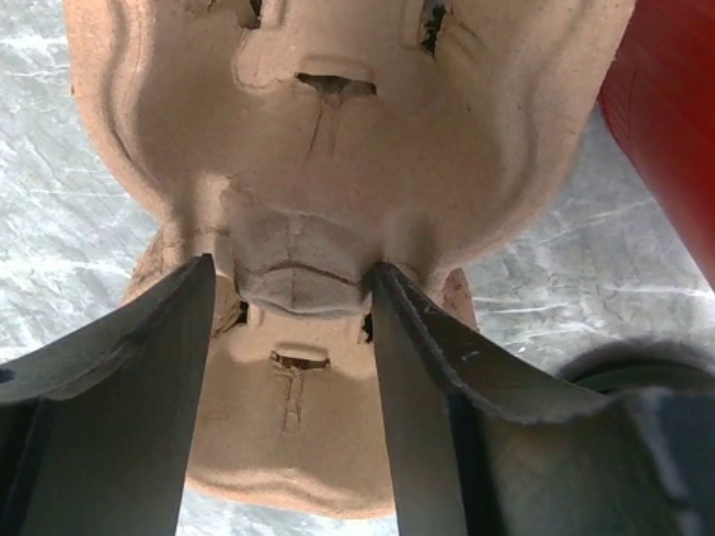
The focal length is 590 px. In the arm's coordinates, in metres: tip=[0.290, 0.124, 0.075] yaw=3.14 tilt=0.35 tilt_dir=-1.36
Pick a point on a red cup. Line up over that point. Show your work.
Red cup: pixel (700, 92)
Going straight down, the gripper lands at: (291, 273)
Offset right in the picture: about 0.084 m
Offset up in the picture: about 0.050 m
Picture right, in the arm's axes = (cos(yaw), sin(yaw)) = (cos(3.14), sin(3.14)) = (-1.000, 0.002)
Picture up, in the arm's axes = (-sin(yaw), cos(yaw)) = (-0.002, -1.000)
Move = offset right * picture right + offset up * picture up = 0.084 * (-1.000, 0.002) + 0.050 * (-0.002, -1.000) = (-0.084, -0.050) m
Goal = tip + move = (0.290, 0.124) + (-0.084, -0.050) = (0.206, 0.074) m
Length of the move = sqrt((-0.084)^2 + (-0.050)^2) = 0.098 m
Already lined up (within 0.02 m)? 0.098 >= 0.02, so no
